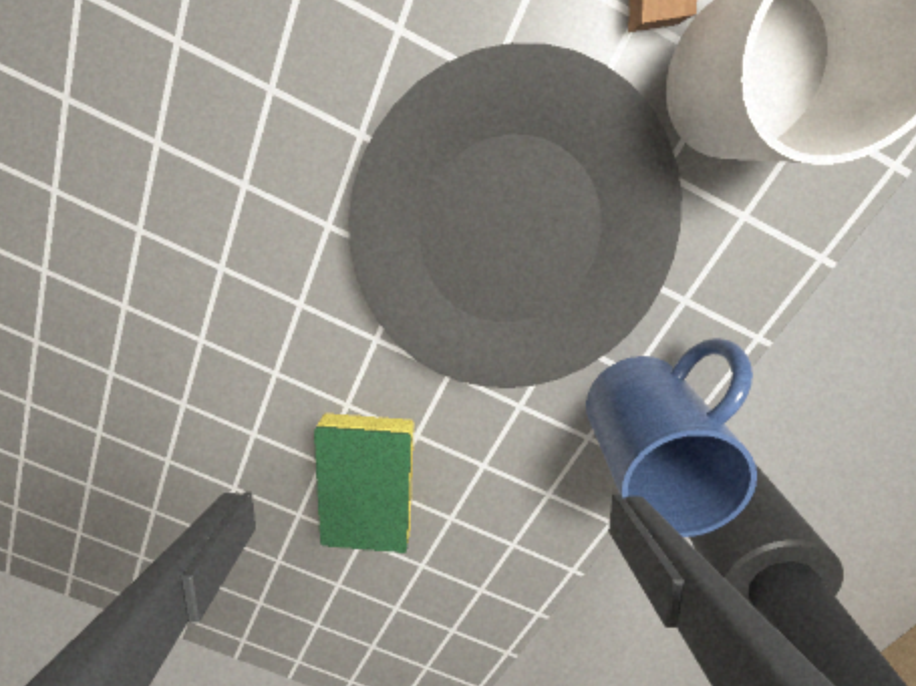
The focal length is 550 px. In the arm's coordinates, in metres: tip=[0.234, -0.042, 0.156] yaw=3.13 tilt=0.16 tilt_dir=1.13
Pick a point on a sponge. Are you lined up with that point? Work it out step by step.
Sponge: at (365, 481)
Where the gripper would land: (457, 287)
Offset right in the image ≈ -0.064 m
Offset up in the image ≈ -0.143 m
Image right, in the arm's axes = (cos(yaw), sin(yaw)) = (cos(3.13), sin(3.13)) = (-1.000, 0.012)
Image up, in the arm's axes = (-sin(yaw), cos(yaw)) = (-0.012, -1.000)
Move = offset right * image right + offset up * image up = -0.064 * (-1.000, 0.012) + (-0.143) * (-0.012, -1.000) = (0.066, 0.142) m
New position = tip + move = (0.234, -0.042) + (0.066, 0.142) = (0.300, 0.100) m
Length of the move = sqrt(0.066^2 + 0.142^2) = 0.157 m
Lined up (within 0.02 m)? 0.157 >= 0.02, so no
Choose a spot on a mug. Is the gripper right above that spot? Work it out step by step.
Mug: at (663, 411)
Where the gripper would land: (457, 287)
Offset right in the image ≈ 0.119 m
Offset up in the image ≈ -0.048 m
Image right, in the arm's axes = (cos(yaw), sin(yaw)) = (cos(3.13), sin(3.13)) = (-1.000, 0.012)
Image up, in the arm's axes = (-sin(yaw), cos(yaw)) = (-0.012, -1.000)
Move = offset right * image right + offset up * image up = 0.119 * (-1.000, 0.012) + (-0.048) * (-0.012, -1.000) = (-0.118, 0.049) m
New position = tip + move = (0.234, -0.042) + (-0.118, 0.049) = (0.116, 0.007) m
Length of the move = sqrt((-0.118)^2 + 0.049^2) = 0.128 m
Lined up (within 0.02 m)? 0.128 >= 0.02, so no
